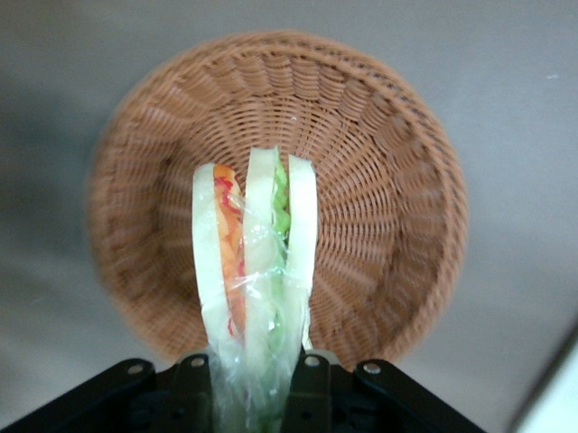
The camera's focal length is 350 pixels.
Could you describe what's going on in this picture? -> A black gripper is at a plastic-wrapped sandwich with white bread and orange, red and green filling. Behind the sandwich is a round brown woven basket resting on a plain grey surface.
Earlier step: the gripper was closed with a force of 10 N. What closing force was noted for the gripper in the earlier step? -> 10 N
Which of the wrapped sandwich at <256, 271> and the spot at <451, 210> is at the greater distance from the camera? -> The spot at <451, 210>
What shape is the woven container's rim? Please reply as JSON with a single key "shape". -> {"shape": "round"}
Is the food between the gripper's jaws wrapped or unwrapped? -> It is wrapped in clear plastic.
